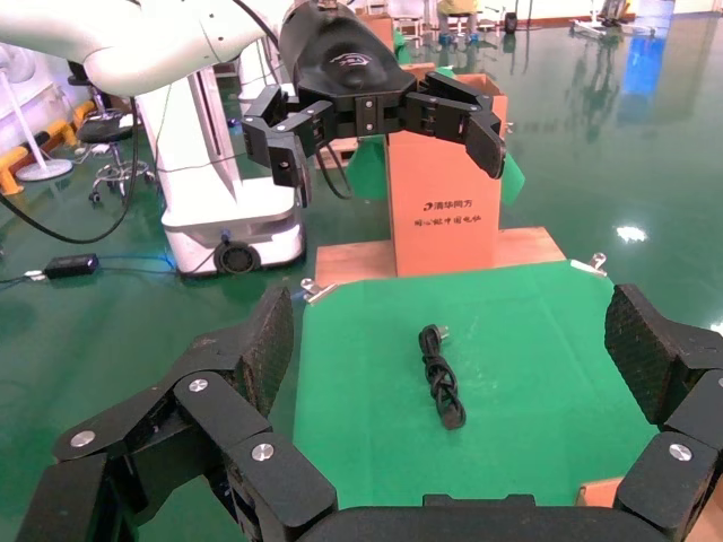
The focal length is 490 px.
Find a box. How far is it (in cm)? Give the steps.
Pixel: (443, 192)
Edges: (390, 204), (500, 198)
Apparent size = sqrt((500 - 390)^2 + (204 - 198)^2) = 110 px
Real size ≈ 38.3 cm
Depth = focal length * real size / apparent size = 490 * 38.3 / 110 = 170.6 cm
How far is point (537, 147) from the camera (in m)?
2.63
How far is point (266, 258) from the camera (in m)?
2.13
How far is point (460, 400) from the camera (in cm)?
72.6
